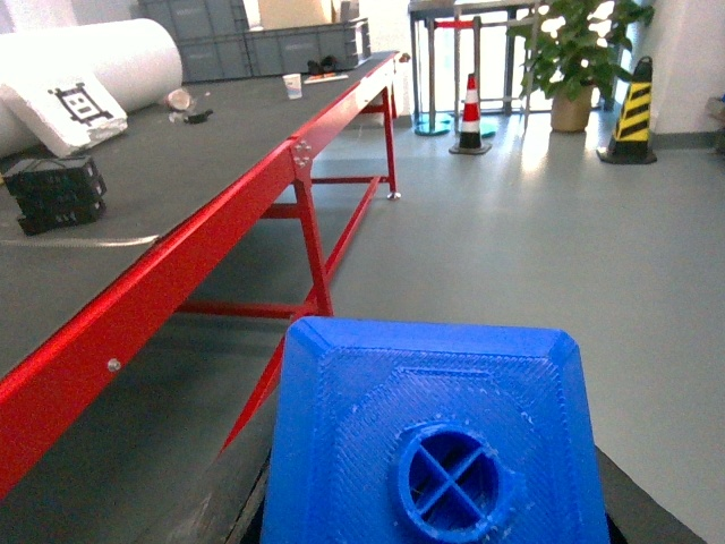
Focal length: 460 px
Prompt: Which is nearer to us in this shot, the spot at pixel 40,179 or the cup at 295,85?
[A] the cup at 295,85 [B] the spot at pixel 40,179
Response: B

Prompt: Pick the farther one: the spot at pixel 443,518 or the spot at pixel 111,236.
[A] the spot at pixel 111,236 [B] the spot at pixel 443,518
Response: A

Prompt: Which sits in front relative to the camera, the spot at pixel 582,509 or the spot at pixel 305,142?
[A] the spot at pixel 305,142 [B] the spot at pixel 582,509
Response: B

